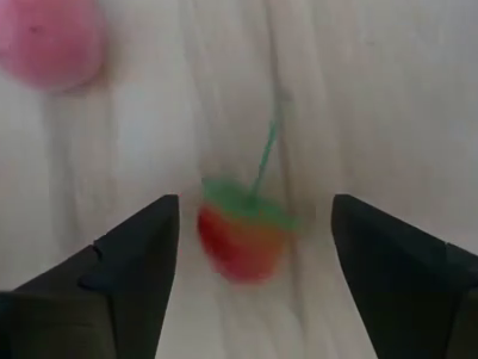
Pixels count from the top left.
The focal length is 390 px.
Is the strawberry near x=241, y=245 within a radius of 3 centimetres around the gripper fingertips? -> Yes
